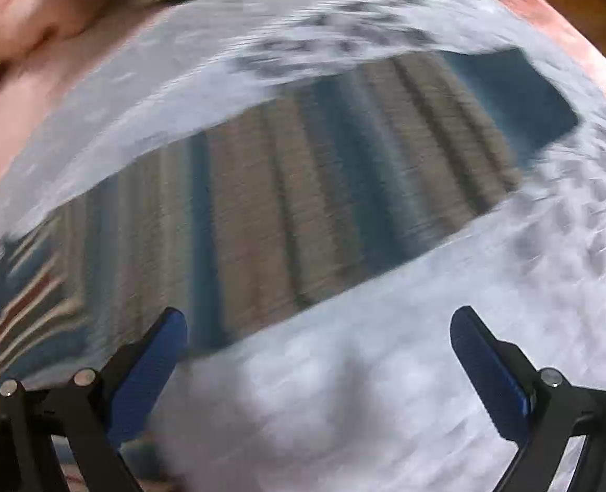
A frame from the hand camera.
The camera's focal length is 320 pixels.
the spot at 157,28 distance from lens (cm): 30
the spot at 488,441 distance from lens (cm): 14
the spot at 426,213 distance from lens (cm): 18
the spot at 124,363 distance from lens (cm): 8
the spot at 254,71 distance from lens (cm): 23
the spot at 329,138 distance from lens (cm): 20
